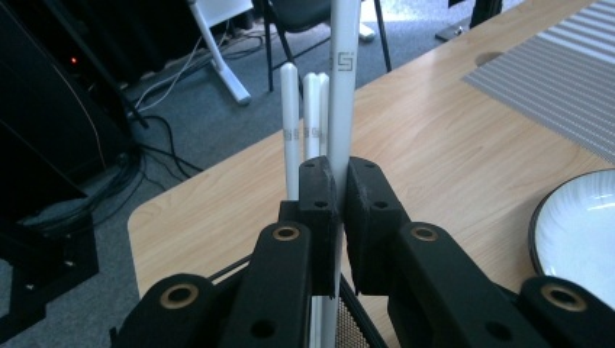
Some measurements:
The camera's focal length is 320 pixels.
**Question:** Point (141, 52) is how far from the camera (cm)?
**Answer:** Approx. 177.9 cm.

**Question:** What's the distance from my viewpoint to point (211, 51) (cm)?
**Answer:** Approx. 163.7 cm.

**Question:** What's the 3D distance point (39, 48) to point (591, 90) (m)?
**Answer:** Approx. 1.300 m.

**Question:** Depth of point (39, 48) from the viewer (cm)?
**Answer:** Approx. 93.2 cm.

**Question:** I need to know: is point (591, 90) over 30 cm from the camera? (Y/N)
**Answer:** Y.

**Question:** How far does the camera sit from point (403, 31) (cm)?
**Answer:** Approx. 163.4 cm.

